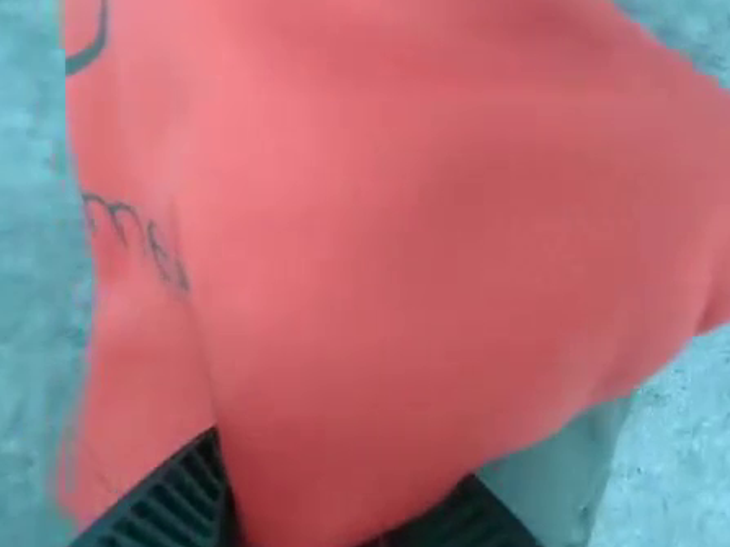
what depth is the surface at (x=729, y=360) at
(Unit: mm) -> Relative to the camera, the surface at (x=729, y=360) sits at a depth of 315 mm.
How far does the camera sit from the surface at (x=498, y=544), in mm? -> The depth of the surface at (x=498, y=544) is 96 mm.
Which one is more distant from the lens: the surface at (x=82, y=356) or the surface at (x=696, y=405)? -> Of the surface at (x=82, y=356) and the surface at (x=696, y=405), the more remote from the camera is the surface at (x=696, y=405).
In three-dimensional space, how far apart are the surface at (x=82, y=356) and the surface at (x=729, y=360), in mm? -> Going straight from the surface at (x=82, y=356) to the surface at (x=729, y=360) covers 260 mm.
